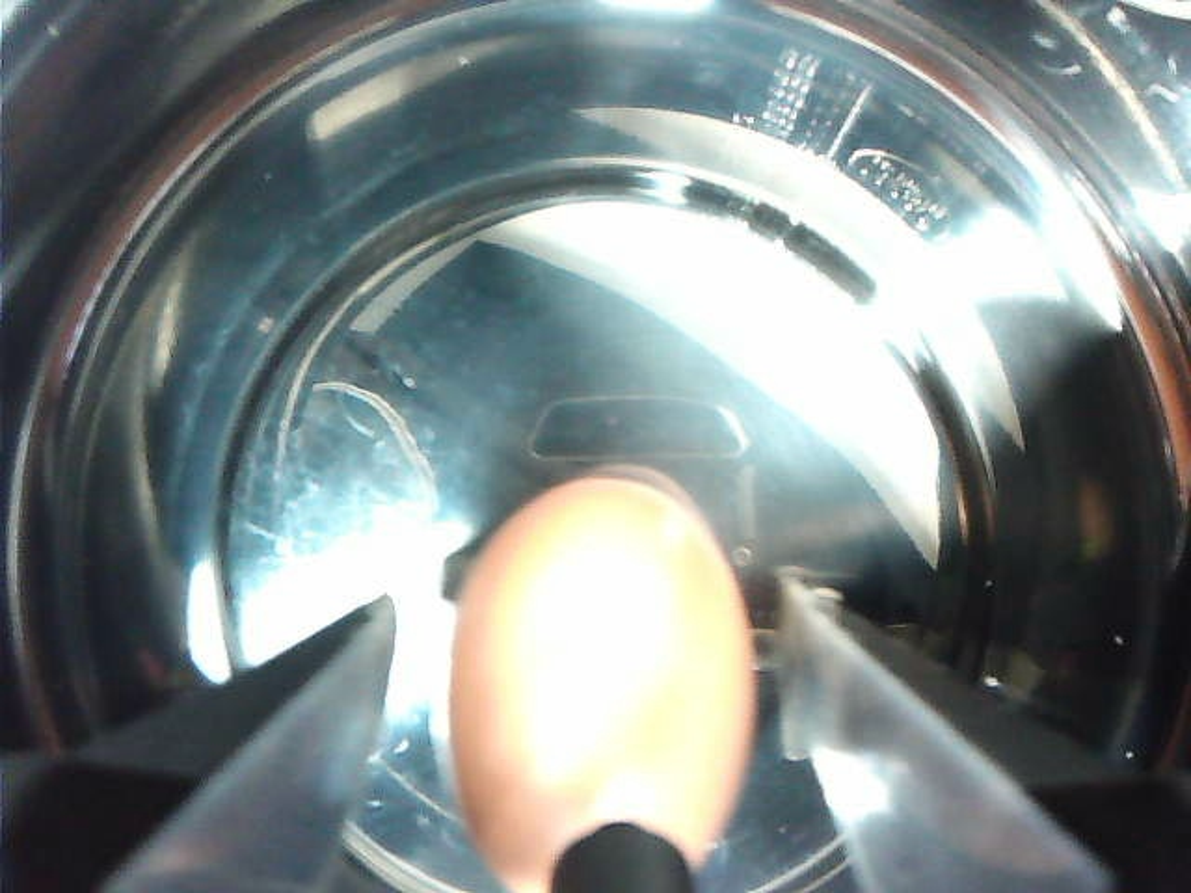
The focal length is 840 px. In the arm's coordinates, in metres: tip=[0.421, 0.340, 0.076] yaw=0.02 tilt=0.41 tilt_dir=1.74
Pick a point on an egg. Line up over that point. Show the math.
Egg: pixel (600, 681)
Where the gripper would land: (609, 605)
Error right in the image ≈ 0.001 m
Error up in the image ≈ -0.003 m
Image right, in the arm's axes = (cos(yaw), sin(yaw)) = (cos(0.02), sin(0.02)) = (1.000, 0.020)
Image up, in the arm's axes = (-sin(yaw), cos(yaw)) = (-0.020, 1.000)
Move = error right × image right + error up × image up = 0.001 × (1.000, 0.020) + (-0.003) × (-0.020, 1.000) = (0.001, -0.003) m
Goal = tip + move = (0.421, 0.340) + (0.001, -0.003) = (0.422, 0.337) m
Length of the move = √(0.001² + (-0.003)²) = 0.003 m
Lined up before the move (within 0.02 m)? 0.003 < 0.02, so yes
